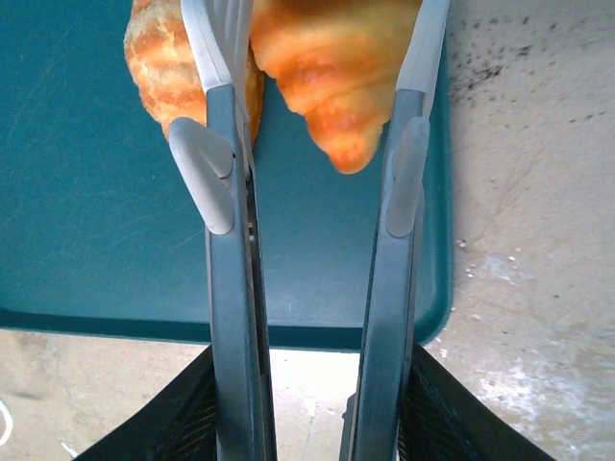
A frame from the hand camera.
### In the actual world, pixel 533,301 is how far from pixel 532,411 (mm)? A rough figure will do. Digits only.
64

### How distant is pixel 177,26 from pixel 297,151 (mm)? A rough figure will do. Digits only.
82

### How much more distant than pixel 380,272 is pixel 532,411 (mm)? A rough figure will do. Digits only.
127

